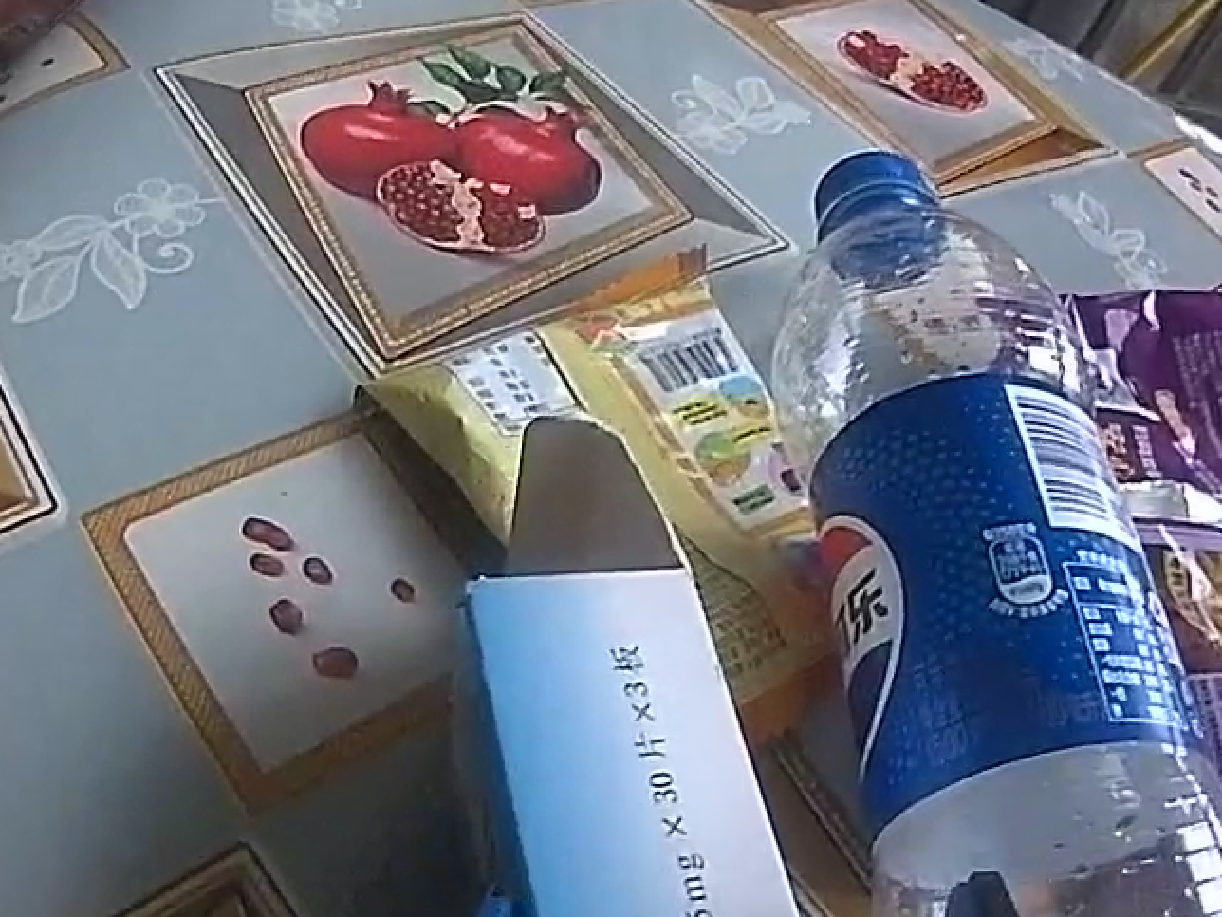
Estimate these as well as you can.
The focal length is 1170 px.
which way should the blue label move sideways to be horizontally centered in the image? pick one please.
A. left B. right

A. left

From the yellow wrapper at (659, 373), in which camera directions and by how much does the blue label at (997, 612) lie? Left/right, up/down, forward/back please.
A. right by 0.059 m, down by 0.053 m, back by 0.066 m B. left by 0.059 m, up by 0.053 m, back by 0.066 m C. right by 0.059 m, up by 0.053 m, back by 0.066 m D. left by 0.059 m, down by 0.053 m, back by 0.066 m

A. right by 0.059 m, down by 0.053 m, back by 0.066 m

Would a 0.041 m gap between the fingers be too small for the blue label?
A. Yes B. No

A. Yes

